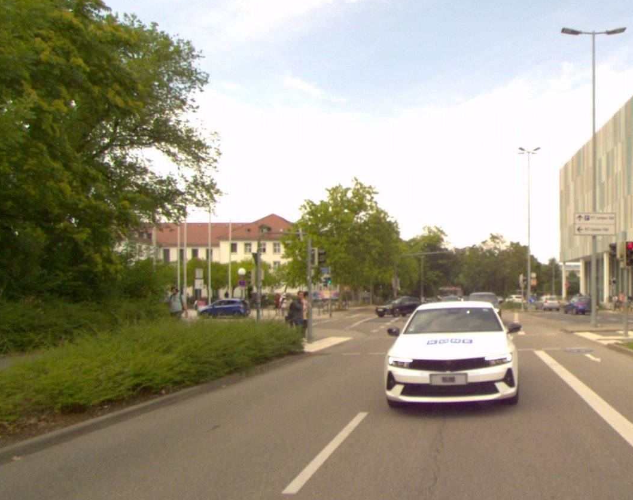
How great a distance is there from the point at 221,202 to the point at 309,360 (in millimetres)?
19823

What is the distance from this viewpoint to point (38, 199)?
1562cm

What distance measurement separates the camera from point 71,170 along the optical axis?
19.3 meters

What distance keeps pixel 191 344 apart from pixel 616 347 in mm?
10254

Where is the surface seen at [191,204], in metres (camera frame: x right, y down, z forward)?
(-5.93, -2.27, 32.05)

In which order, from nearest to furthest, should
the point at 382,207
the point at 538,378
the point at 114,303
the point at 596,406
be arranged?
the point at 596,406 < the point at 538,378 < the point at 114,303 < the point at 382,207

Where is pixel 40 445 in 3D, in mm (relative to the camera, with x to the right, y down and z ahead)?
(-2912, 2230, 7029)

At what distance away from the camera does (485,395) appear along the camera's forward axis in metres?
6.11

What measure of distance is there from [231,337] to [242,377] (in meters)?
1.05

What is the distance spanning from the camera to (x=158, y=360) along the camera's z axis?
9.52m

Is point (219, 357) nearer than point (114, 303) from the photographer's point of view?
Yes

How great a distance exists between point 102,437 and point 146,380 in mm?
1576

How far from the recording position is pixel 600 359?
1157cm

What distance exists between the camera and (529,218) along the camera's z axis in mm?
45295

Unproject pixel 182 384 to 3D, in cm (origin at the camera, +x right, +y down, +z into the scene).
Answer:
(-198, 219, 950)

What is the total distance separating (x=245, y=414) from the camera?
27.2ft

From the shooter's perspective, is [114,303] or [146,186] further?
[146,186]

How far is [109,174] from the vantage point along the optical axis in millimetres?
32773

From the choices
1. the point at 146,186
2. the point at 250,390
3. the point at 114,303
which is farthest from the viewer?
the point at 146,186

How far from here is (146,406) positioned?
887 centimetres

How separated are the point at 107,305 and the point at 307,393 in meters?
12.1

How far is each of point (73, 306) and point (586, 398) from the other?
17520mm

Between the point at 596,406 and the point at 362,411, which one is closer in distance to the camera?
the point at 596,406
